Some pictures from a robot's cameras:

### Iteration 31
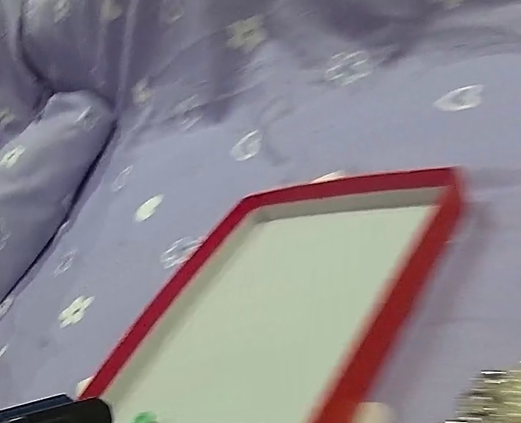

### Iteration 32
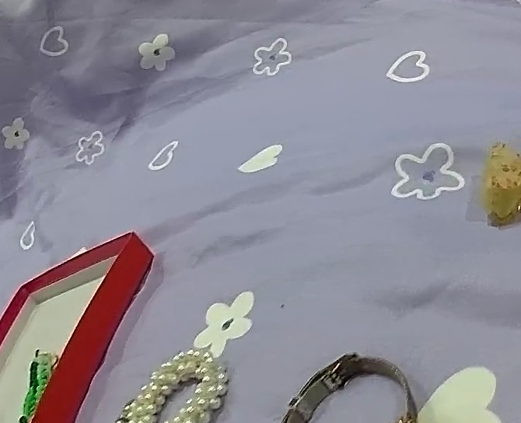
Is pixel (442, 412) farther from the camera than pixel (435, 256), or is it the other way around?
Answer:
pixel (435, 256)
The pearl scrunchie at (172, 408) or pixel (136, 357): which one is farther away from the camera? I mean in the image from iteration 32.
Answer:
pixel (136, 357)
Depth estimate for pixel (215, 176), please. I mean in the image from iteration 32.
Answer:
16 inches
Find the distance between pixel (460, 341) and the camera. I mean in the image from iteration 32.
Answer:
7 inches
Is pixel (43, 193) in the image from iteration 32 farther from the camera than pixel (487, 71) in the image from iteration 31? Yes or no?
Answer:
yes
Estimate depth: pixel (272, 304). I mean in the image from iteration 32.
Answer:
10 inches
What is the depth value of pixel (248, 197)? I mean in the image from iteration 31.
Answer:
17 inches
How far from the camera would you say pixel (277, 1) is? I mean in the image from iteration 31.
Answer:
21 inches
